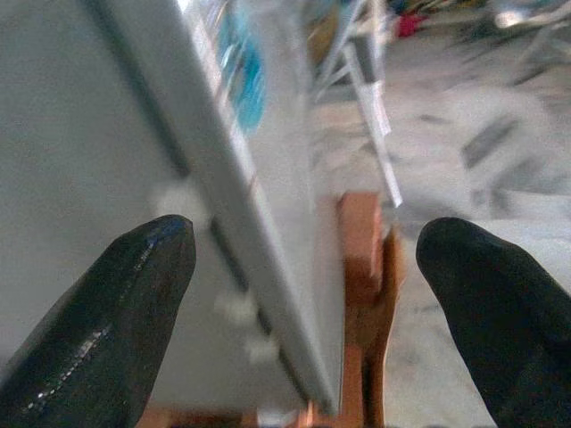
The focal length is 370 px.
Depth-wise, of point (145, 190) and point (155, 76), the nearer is point (155, 76).
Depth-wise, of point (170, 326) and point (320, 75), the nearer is point (170, 326).
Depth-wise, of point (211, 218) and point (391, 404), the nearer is point (211, 218).
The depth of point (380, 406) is 0.68 metres.
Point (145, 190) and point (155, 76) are 0.08 metres apart.
